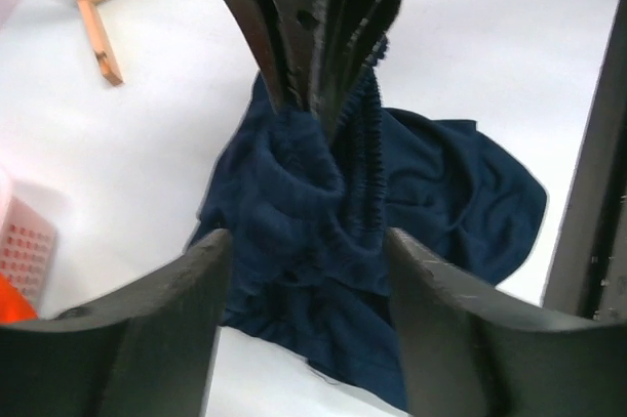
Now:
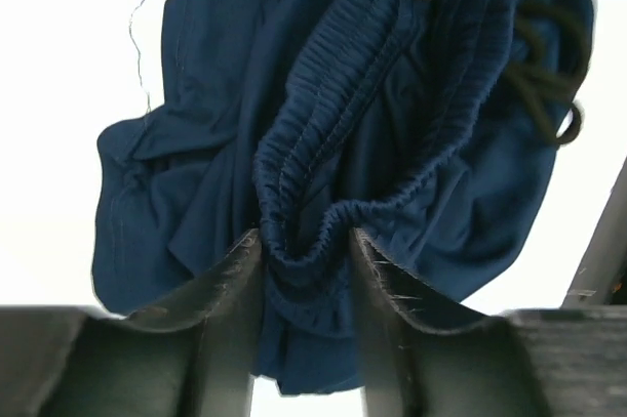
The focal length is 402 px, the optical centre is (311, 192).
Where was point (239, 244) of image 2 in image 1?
on the gripper
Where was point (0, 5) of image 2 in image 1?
[159, 205]
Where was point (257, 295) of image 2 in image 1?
on the gripper
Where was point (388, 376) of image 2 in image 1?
on the gripper
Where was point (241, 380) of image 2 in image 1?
on the gripper
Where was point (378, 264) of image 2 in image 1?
on the gripper
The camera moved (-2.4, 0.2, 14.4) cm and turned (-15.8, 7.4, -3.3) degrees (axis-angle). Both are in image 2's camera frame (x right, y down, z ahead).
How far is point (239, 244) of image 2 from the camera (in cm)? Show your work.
Match in image 1: it moves with the camera, so can't triangulate
Depth by eye ≈ 12.7 cm
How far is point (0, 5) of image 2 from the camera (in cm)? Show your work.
Match in image 1: (159, 205)
Lens distortion: small
With the camera's turn undone = (159, 205) rotated by (15.8, -7.4, 3.3) degrees = (92, 78)
Parallax in x = 92 - 0 = 92 px
Pixels from centre = 92 - 311 = -219 px
Depth = (focal length * move right - pixels from centre * move ahead) / parallax = (402 * (-2.4) - (-219) * 14.4) / 92 = (-964.8 - (-3153.6)) / 92 = 2188.8 / 92 = 23.8 cm
